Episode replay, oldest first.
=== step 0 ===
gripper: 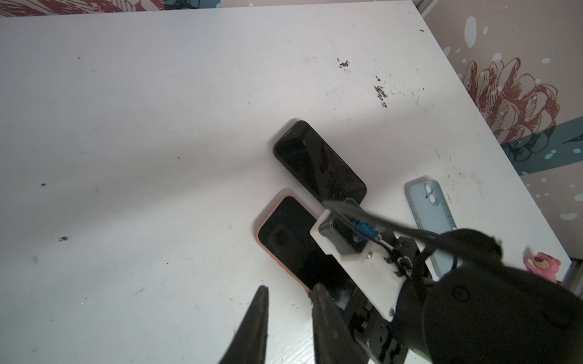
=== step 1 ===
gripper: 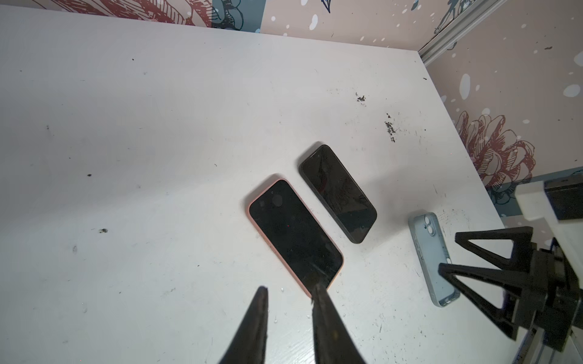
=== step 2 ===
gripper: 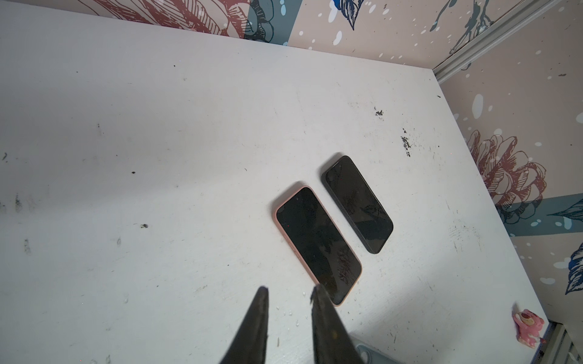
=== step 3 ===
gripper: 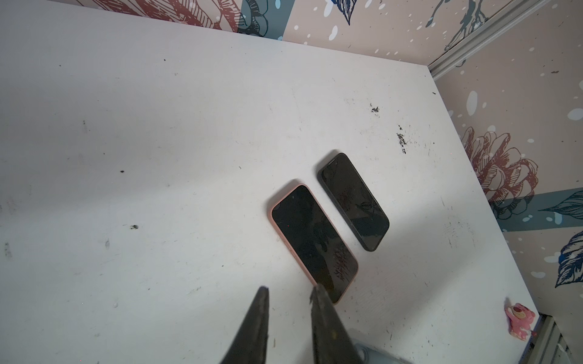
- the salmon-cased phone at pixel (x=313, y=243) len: 14.6 cm
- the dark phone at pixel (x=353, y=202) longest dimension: 15.1 cm
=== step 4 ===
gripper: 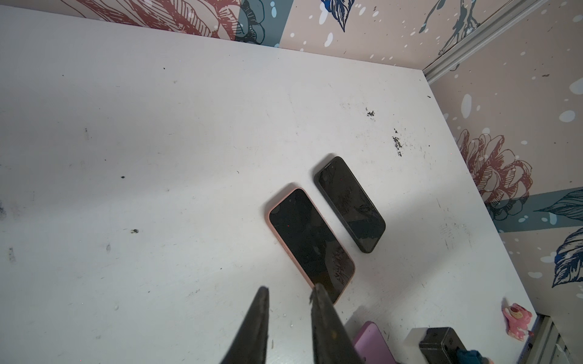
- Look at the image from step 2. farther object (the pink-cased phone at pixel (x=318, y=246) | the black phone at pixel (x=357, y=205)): The black phone
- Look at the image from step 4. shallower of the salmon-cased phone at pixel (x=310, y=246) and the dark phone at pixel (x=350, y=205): The salmon-cased phone
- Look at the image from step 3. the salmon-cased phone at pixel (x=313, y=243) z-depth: 28.0 cm
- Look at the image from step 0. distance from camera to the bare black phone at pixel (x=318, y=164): 30.3 cm
